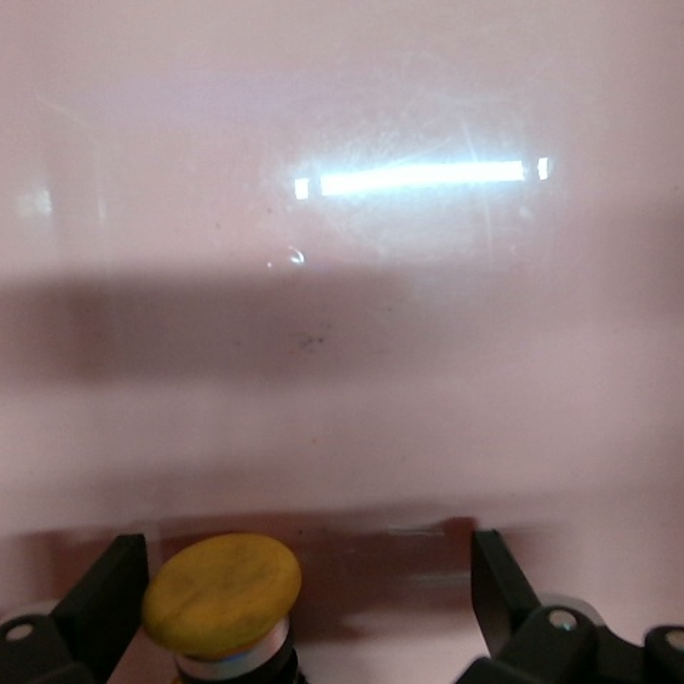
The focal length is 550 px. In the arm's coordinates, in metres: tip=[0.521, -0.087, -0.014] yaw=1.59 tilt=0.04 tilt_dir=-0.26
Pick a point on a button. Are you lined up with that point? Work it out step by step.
Button: at (223, 587)
Spot straight below the gripper: (310, 545)
Offset right in the picture ≈ -0.019 m
Offset up in the picture ≈ 0.005 m (as if seen from straight overhead; perspective puts the point's pixel below the landing spot)
Picture right, in the arm's axes = (cos(yaw), sin(yaw)) = (cos(1.59), sin(1.59)) = (-0.019, 1.000)
Picture up, in the arm's axes = (-sin(yaw), cos(yaw)) = (-1.000, -0.019)
Move = offset right × picture right + offset up × picture up = -0.019 × (-0.019, 1.000) + 0.005 × (-1.000, -0.019) = (-0.005, -0.019) m
New position = tip + move = (0.521, -0.087) + (-0.005, -0.019) = (0.516, -0.106) m
Length of the move = √((-0.005)² + (-0.019)²) = 0.01965 m
Lined up (within 0.02 m)? 0.01965 < 0.02, so yes
